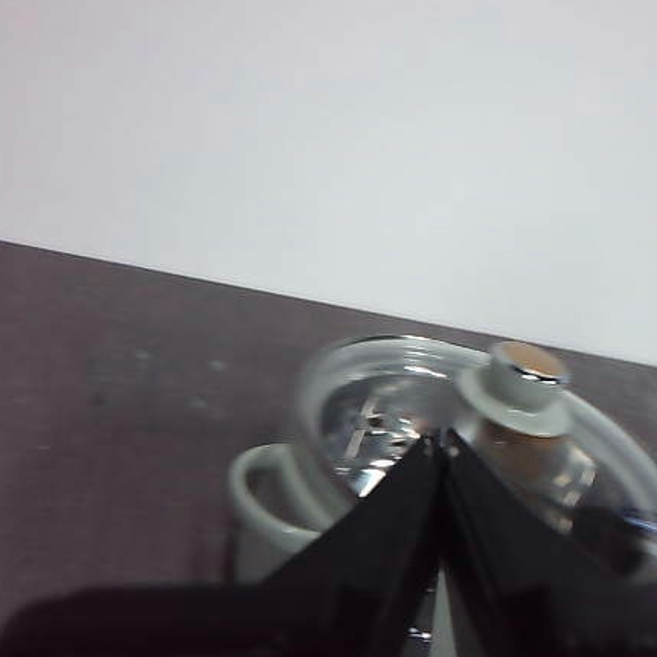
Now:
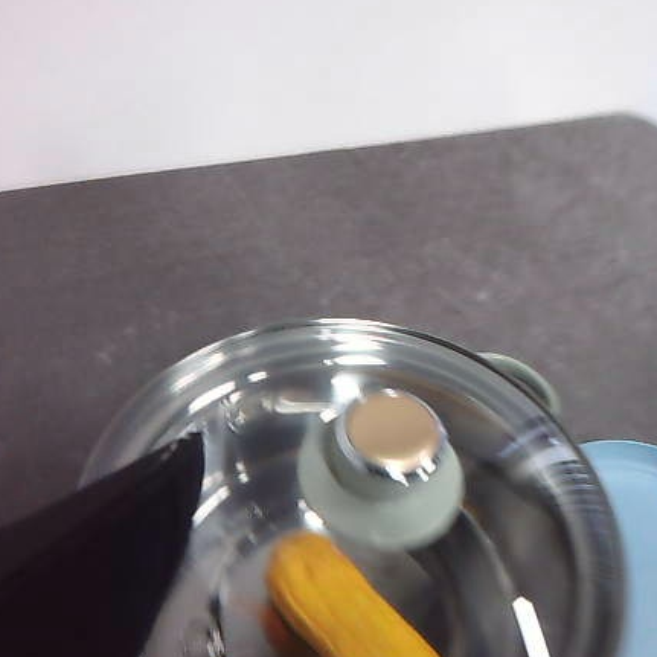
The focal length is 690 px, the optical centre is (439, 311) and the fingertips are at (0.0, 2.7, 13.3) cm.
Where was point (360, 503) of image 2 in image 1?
[500, 402]
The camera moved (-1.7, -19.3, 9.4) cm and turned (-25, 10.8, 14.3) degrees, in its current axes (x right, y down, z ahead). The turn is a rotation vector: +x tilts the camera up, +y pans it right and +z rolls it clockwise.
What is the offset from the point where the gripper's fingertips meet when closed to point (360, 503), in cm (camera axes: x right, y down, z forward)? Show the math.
Match in image 1: (500, 402)
Lens distortion: small
Corrected for the turn = (500, 402) rotated by (25, -10.8, -14.3) degrees = (351, 94)
Disparity in y = 94 - 503 = -409 px
Pixels from centre = 94 - 311 = -217 px
Depth = (focal length * move down - pixels from centre * move ahead) / disparity = (690 * (-19.3) - (-217) * 9.4) / (-409) = (-13317 - (-2039.8)) / (-409) = -11277.2 / (-409) = 27.6 cm
Right of the camera = (x - centre x) * depth / focal length = (360 - 439) * 27.6 / 690 = -3.2 cm
Down from the camera = (y - centre y) * depth / focal length = (503 - 311) * 27.6 / 690 = 7.7 cm
From the fingertips = (right, down, depth) - fingertips = (-3.2, 7.7, 27.6) - (0.0, 2.7, 13.3) = (-3.2, 5.0, 14.3) cm
Between the fingers? no
